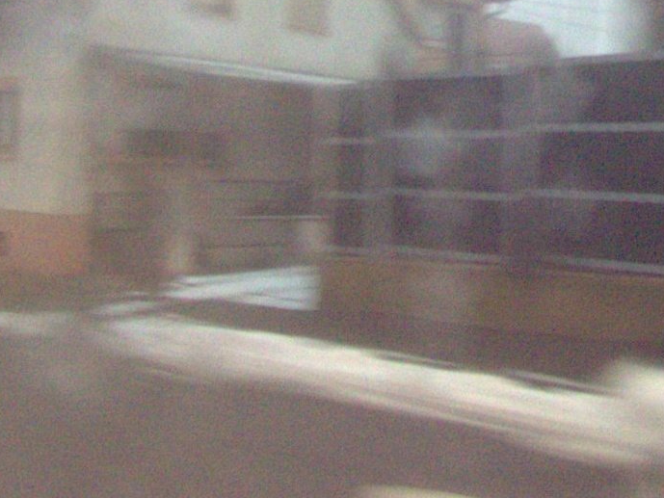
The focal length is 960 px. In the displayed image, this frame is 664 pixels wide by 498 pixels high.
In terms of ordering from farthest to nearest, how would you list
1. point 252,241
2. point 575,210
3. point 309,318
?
point 252,241
point 309,318
point 575,210

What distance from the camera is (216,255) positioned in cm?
1479

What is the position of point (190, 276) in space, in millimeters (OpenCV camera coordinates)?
(-1962, 368, 14508)

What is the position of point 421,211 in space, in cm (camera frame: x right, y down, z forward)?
(91, -37, 960)

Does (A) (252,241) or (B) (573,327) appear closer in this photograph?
(B) (573,327)

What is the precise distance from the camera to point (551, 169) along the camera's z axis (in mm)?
8425

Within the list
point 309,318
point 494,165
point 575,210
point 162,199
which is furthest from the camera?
point 162,199

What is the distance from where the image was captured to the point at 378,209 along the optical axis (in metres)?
10.1

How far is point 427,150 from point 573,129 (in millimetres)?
1828

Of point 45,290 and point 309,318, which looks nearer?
point 309,318

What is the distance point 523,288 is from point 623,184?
4.32 feet

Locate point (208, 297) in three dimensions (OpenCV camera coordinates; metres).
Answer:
(-1.48, 0.57, 12.59)

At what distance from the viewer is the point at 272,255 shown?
15.4 meters

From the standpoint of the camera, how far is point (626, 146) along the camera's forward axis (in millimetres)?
7716

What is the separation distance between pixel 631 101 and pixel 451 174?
215cm

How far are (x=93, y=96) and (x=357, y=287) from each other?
27.1ft

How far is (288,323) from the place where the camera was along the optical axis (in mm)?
10175

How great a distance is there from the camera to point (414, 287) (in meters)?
9.56

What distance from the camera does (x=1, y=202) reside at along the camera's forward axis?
60.5ft

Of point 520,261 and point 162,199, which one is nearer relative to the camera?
point 520,261

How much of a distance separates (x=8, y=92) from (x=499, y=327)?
12366 mm

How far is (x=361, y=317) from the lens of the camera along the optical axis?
10.1 metres

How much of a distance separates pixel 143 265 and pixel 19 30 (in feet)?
14.8
